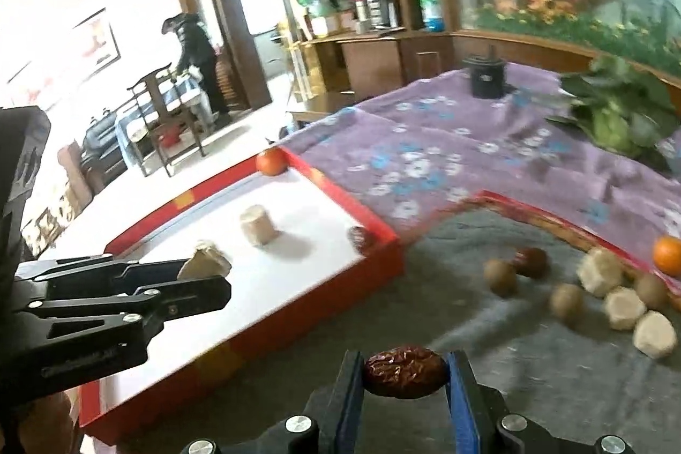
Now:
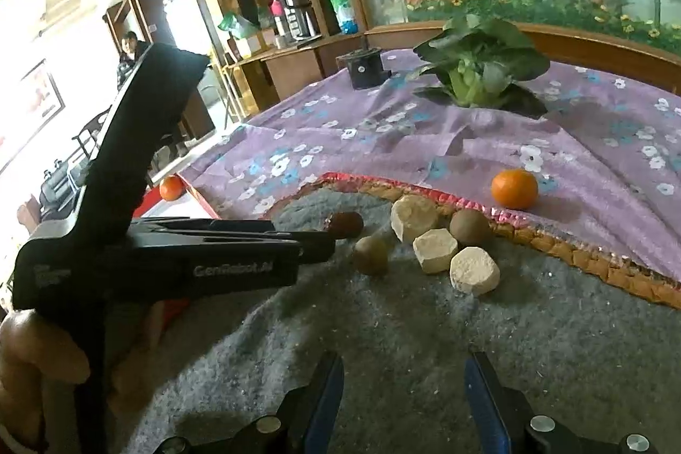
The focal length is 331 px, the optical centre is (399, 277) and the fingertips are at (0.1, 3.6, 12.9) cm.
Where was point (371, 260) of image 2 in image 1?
[568, 308]
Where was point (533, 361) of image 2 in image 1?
out of view
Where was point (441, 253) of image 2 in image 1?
[632, 314]
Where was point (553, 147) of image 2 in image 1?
out of view
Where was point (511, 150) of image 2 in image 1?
[656, 210]
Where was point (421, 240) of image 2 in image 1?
[615, 297]
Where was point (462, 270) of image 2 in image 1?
[651, 334]
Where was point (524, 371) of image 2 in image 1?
out of view
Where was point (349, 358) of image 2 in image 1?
[551, 408]
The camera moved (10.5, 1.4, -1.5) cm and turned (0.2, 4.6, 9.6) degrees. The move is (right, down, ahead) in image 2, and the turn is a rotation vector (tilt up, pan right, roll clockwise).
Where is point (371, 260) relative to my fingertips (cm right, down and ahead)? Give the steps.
Same point in image 1: (568, 308)
Lens distortion: too large to triangulate
Estimated depth ≈ 19.4 cm
Right of the camera = (x − centre x) × depth ÷ focal length = (371 − 399) × 19.4 ÷ 331 = -1.6 cm
Down from the camera = (y − centre y) × depth ÷ focal length = (260 − 277) × 19.4 ÷ 331 = -1.0 cm
Offset = (right, down, depth) − fingertips = (-1.6, -1.0, 19.4) − (0.1, 3.6, 12.9) = (-1.7, -4.6, 6.5) cm
Between the fingers? no
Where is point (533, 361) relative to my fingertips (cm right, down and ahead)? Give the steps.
Same point in image 1: out of view, so can't triangulate
Estimated depth ≈ 15.1 cm
Right of the camera ≈ 6.6 cm
Down from the camera ≈ 4.1 cm
Offset = (right, down, depth) − fingertips = (6.6, 4.1, 15.1) − (0.1, 3.6, 12.9) = (6.5, 0.5, 2.2) cm
Between the fingers? no
